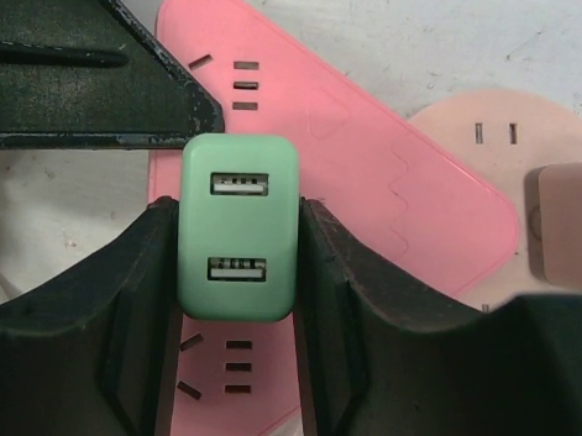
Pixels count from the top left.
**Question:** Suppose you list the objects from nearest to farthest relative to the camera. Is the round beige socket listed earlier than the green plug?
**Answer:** no

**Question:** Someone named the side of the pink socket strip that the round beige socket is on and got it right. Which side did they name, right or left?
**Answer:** right

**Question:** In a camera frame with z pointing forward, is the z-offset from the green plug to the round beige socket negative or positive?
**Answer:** positive

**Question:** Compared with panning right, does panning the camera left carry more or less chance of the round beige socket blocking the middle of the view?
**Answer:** less

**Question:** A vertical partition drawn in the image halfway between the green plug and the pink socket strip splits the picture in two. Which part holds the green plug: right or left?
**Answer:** left

